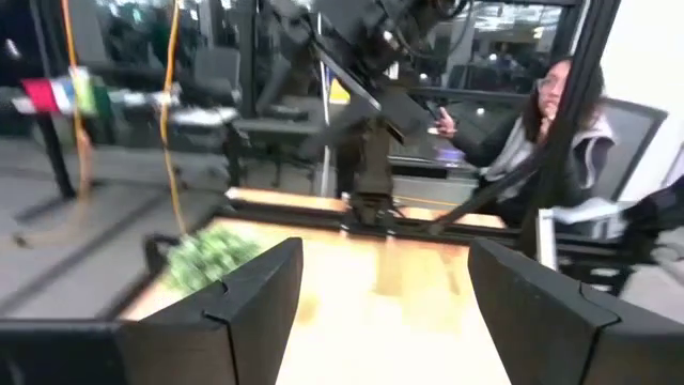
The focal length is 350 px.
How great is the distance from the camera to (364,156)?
71.2cm

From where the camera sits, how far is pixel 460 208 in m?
0.807

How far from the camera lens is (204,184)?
3506 millimetres

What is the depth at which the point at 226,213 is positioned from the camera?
0.864 metres

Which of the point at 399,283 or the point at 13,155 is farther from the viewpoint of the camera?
the point at 13,155

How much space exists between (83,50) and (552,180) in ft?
14.972

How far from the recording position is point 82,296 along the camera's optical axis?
74.83 inches

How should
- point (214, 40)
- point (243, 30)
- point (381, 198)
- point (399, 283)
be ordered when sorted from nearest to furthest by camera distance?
point (399, 283)
point (381, 198)
point (243, 30)
point (214, 40)

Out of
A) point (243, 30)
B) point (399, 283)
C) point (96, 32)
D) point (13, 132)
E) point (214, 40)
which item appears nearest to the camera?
point (399, 283)

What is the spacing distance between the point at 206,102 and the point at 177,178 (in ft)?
4.732

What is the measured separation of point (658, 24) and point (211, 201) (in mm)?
3096

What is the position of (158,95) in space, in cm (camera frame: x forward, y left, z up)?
(264.8, 143.8, 77.0)

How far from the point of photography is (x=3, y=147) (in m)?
4.037

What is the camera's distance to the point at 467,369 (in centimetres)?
49.7

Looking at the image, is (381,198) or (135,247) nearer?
(381,198)

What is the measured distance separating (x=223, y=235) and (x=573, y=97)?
661 millimetres

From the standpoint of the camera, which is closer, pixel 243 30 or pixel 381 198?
pixel 381 198

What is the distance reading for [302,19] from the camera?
341 millimetres

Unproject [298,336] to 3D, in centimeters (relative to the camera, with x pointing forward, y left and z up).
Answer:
(53.2, 7.1, -21.8)

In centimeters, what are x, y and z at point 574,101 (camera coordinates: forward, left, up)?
(63.2, -42.4, 17.4)

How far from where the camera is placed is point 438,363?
504mm

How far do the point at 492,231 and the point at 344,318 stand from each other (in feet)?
1.539

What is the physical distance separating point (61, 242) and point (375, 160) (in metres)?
2.659
